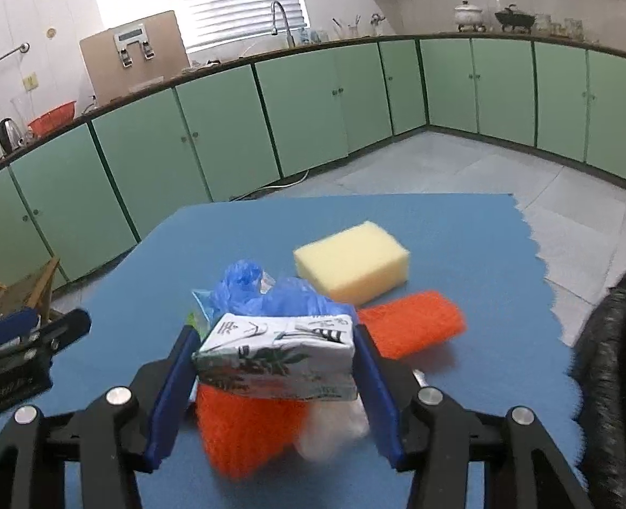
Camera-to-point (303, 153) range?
approx. 73.1 in
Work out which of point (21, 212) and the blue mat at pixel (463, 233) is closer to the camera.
the blue mat at pixel (463, 233)
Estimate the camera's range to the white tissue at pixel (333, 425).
approx. 7.1 in
